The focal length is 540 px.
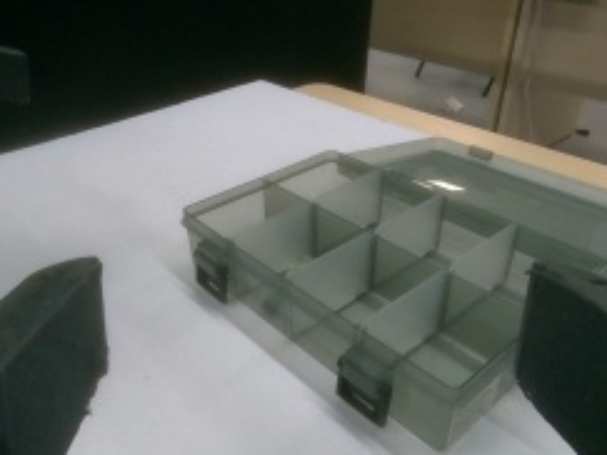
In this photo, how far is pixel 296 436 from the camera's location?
0.236 metres

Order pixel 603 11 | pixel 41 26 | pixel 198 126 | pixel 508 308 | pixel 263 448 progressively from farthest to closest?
1. pixel 603 11
2. pixel 41 26
3. pixel 198 126
4. pixel 508 308
5. pixel 263 448

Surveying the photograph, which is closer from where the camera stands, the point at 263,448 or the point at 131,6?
the point at 263,448

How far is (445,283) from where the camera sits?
273 mm

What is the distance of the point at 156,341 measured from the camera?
28.7cm

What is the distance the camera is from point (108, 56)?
936 millimetres

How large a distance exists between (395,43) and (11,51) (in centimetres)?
202.9

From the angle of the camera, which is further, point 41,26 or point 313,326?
point 41,26

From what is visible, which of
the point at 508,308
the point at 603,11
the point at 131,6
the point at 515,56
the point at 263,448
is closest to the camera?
the point at 263,448

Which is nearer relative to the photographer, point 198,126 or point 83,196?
point 83,196

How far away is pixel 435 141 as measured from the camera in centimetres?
48.6

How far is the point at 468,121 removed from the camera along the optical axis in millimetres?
2462

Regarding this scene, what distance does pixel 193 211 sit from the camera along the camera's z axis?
1.088ft

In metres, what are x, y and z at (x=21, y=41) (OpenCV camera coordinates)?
(-0.441, -0.291, 0.823)

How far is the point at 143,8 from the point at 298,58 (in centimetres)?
43.7

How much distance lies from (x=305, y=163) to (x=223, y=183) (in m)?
0.096

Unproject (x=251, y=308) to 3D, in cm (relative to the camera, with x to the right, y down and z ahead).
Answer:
(-3.0, 4.6, 30.7)

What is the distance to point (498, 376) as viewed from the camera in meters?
0.225

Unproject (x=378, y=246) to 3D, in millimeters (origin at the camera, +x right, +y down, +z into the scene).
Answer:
(40, 11, 303)

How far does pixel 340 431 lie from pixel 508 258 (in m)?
0.145

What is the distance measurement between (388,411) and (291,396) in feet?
0.151

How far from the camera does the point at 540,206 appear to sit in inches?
15.95

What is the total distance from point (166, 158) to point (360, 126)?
19.8 centimetres
